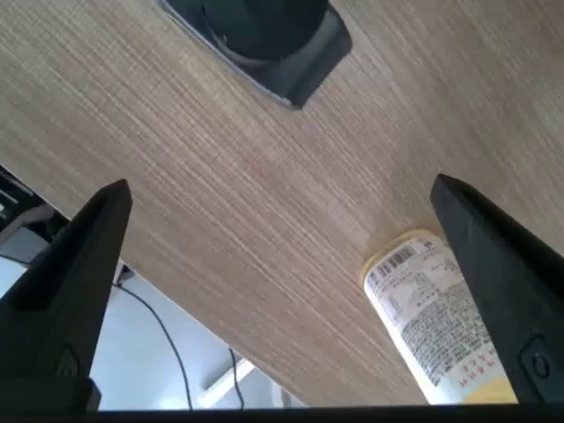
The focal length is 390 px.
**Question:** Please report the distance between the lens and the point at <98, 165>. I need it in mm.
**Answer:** 219 mm

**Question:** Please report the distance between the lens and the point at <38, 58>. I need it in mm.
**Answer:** 198 mm

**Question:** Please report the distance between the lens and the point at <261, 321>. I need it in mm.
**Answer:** 262 mm

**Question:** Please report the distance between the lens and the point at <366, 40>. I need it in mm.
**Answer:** 213 mm

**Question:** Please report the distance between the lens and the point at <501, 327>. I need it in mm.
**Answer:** 99 mm

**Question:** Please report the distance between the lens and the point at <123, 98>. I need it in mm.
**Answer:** 209 mm

